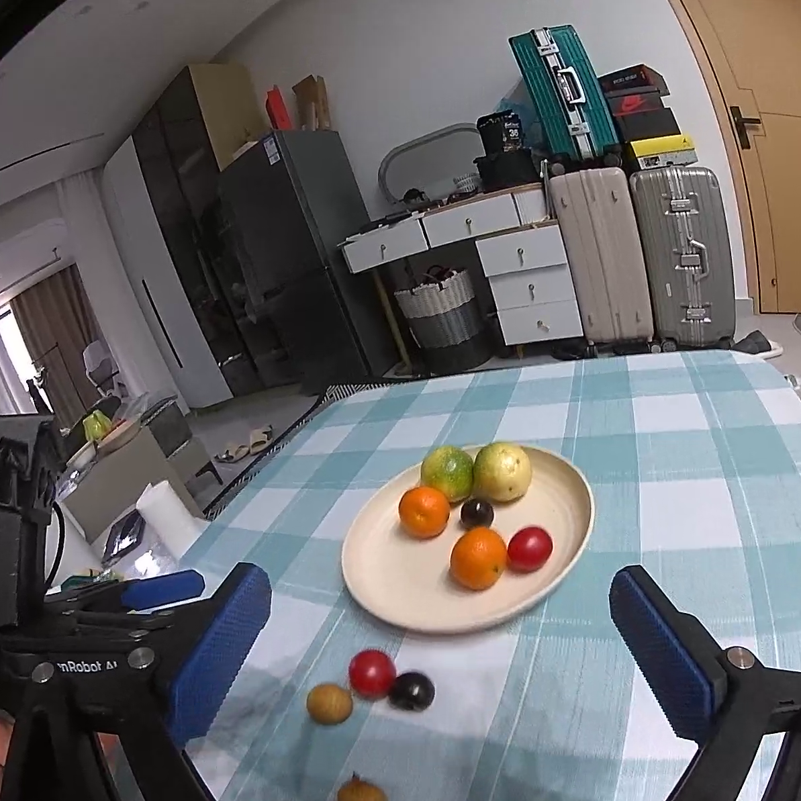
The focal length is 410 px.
Out of the small brown fruit near column 329, row 703 and the red tomato near column 530, row 545, which is closer in?
small brown fruit
Confirm or deny: the red tomato near column 530, row 545 is wider than 1 cm.
Yes
Any idea how wide the large orange near column 479, row 557 is? (Unit: centimeters) Digits only.
3.3
